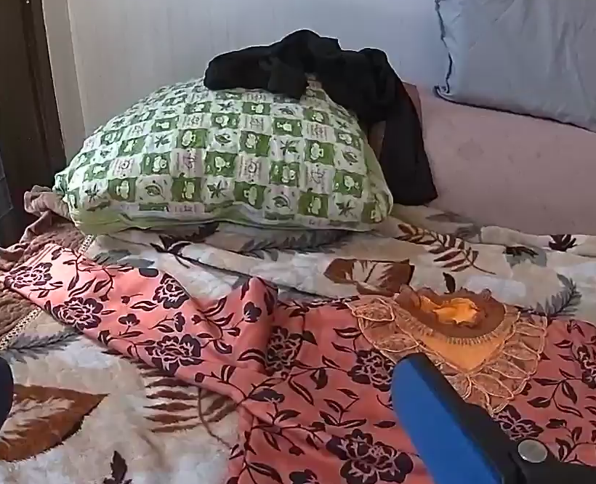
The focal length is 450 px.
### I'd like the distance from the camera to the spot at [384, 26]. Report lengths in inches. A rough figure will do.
36 in

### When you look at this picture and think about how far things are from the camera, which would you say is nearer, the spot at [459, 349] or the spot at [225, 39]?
the spot at [459, 349]

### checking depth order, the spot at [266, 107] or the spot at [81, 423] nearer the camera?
the spot at [81, 423]

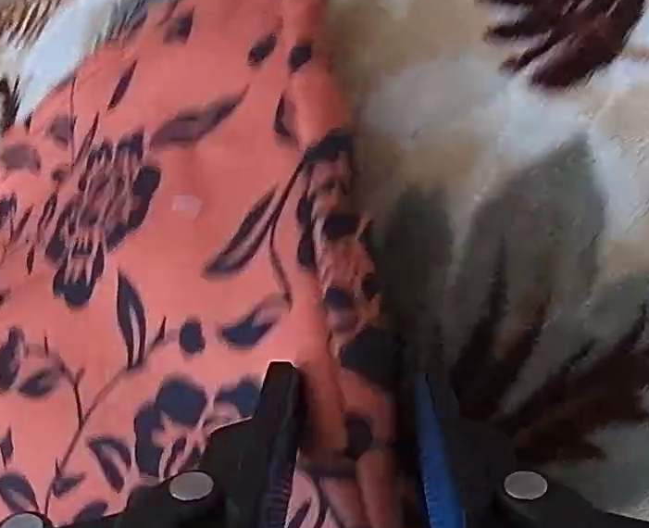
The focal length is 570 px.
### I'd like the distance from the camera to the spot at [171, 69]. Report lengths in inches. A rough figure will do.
9 in

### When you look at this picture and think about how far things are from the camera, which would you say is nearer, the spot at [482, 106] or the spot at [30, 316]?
the spot at [482, 106]

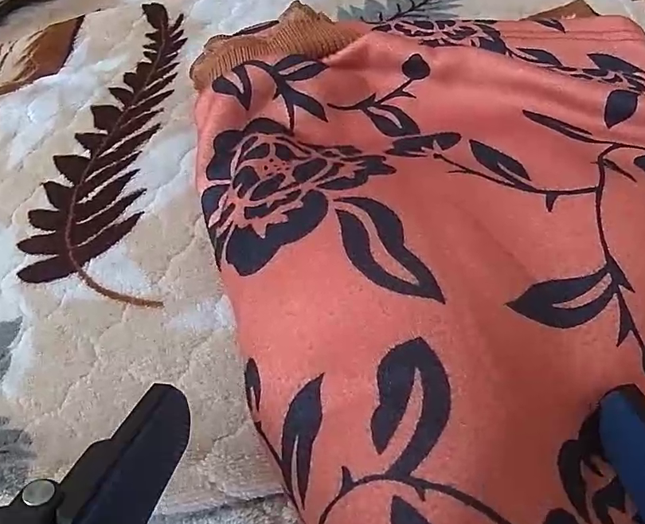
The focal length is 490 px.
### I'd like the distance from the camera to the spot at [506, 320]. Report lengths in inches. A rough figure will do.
4 in

